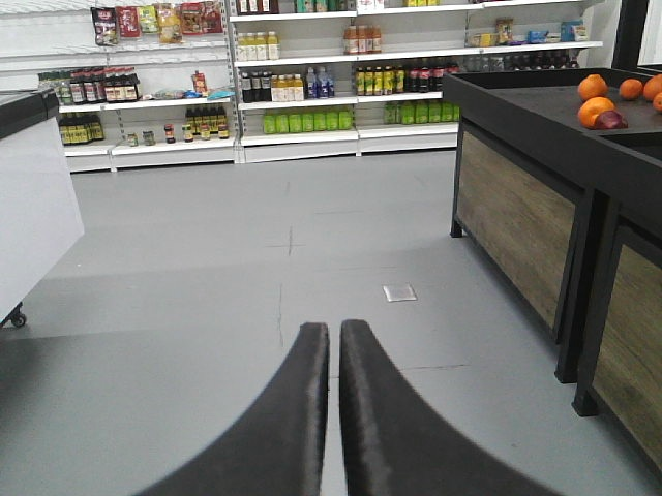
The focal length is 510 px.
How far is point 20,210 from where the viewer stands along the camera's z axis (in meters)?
1.47

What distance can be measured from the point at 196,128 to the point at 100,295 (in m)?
2.11

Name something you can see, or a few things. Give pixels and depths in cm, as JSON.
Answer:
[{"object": "grey floor", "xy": [208, 269], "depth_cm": 230.3}]

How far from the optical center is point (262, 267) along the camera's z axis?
2302 mm

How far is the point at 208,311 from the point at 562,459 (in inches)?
50.42

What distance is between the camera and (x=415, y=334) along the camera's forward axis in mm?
1767

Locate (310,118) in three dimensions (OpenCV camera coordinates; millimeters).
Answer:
(-143, -891, 4016)

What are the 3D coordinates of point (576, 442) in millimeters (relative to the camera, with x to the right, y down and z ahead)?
(621, 531, 1292)

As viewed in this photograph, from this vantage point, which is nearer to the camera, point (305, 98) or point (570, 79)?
point (570, 79)

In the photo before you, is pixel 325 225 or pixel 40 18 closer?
pixel 325 225

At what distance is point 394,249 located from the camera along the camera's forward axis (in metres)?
2.40

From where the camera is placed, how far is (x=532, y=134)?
142.8cm

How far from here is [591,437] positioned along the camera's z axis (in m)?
1.31

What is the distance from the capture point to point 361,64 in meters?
4.01

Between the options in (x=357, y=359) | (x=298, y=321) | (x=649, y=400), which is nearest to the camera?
(x=357, y=359)

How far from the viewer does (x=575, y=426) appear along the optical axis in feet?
4.40

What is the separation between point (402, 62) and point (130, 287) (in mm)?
2807

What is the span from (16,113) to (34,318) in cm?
89.1
